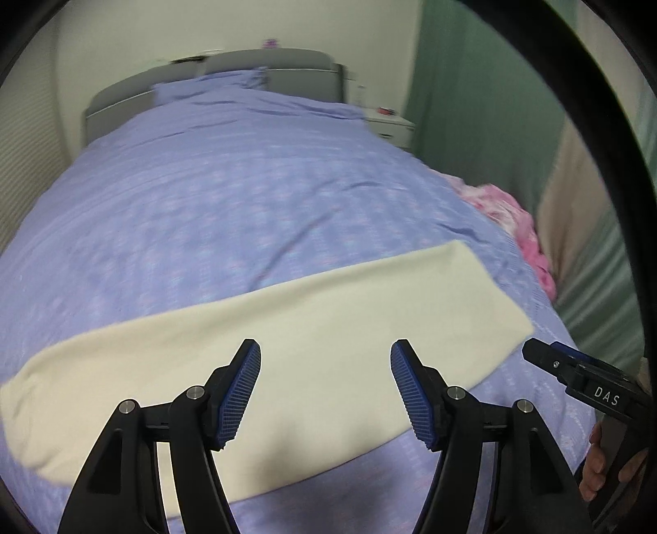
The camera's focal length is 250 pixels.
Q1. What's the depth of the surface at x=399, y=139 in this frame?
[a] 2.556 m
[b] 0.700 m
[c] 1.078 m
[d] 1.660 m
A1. [d]

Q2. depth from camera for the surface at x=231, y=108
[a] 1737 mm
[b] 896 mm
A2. [b]

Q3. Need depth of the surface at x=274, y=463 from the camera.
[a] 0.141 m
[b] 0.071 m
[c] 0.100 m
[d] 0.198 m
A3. [d]

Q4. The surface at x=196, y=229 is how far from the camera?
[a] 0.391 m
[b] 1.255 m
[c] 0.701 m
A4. [a]

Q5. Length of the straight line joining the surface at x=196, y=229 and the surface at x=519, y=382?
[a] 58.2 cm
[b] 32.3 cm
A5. [a]

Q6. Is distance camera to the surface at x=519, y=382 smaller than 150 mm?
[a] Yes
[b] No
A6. [b]

